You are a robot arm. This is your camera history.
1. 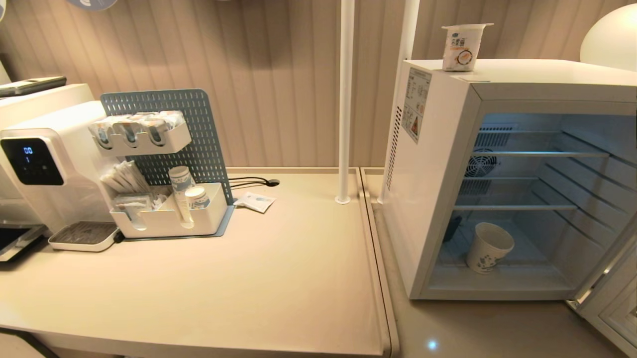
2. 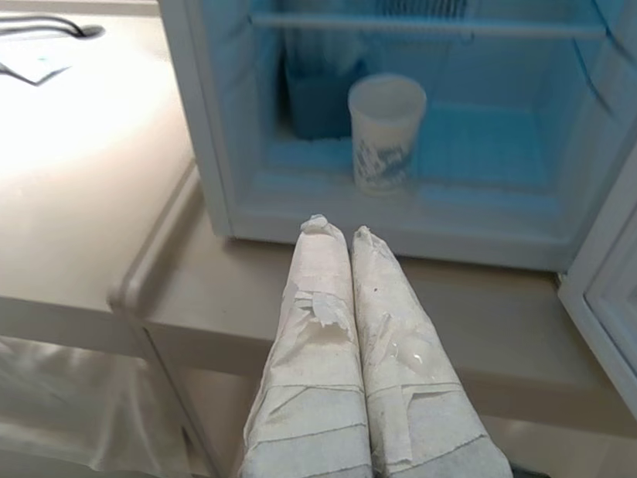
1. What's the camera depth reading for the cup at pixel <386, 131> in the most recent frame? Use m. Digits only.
0.441
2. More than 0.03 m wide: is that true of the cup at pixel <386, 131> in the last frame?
Yep
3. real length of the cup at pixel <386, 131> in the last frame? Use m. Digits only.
0.110
